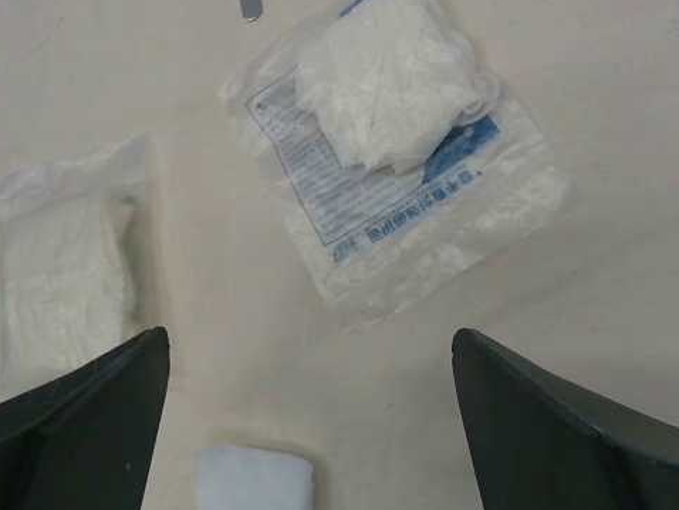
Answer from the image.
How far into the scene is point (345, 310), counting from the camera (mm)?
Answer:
Approximately 223 mm
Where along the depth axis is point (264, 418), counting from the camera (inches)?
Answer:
Approximately 9.0 in
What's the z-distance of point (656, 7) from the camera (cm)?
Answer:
Approximately 20.2 cm
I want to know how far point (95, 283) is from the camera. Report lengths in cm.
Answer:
Approximately 24.7 cm
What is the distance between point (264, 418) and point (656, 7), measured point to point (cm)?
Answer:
Approximately 21.1 cm
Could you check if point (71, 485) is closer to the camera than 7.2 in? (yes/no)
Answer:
Yes
